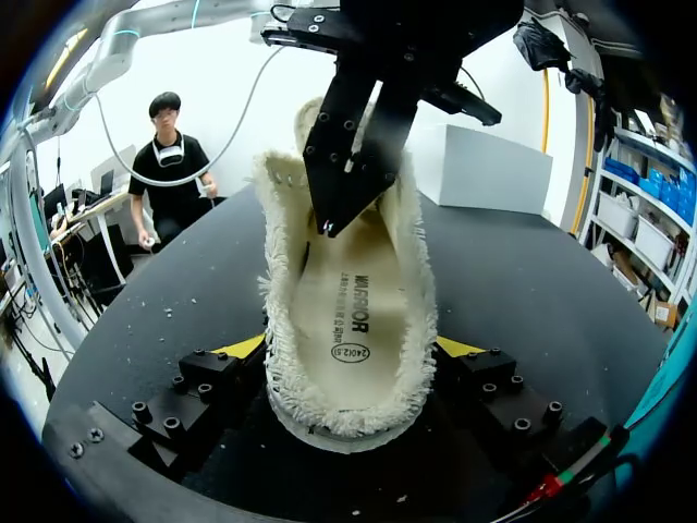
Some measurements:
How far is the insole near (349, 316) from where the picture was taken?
about 11.1cm
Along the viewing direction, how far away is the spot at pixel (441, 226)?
about 28.6cm
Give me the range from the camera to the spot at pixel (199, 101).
about 110.9cm
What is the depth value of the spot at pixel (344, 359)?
about 9.4cm
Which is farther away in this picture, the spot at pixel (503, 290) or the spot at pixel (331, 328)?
the spot at pixel (503, 290)
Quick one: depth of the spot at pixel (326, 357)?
about 9.4cm
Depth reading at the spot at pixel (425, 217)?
about 31.3cm
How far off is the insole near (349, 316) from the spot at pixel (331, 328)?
about 1.1cm
